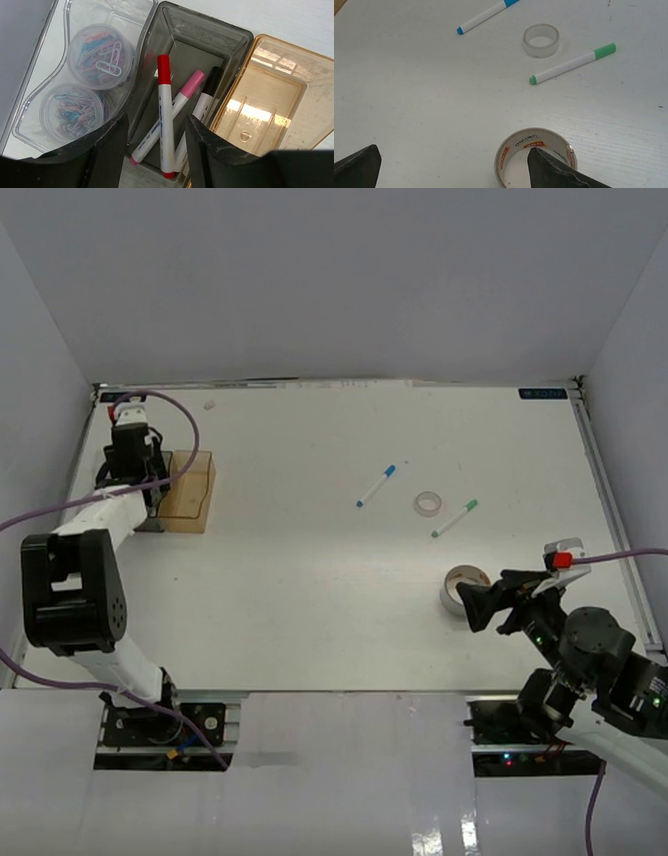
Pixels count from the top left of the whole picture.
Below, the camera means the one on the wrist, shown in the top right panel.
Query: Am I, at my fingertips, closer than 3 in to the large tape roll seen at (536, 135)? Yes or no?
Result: no
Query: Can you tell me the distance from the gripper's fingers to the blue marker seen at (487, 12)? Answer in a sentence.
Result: The distance separating the blue marker seen at (487, 12) from the fingertips is 37.6 cm.
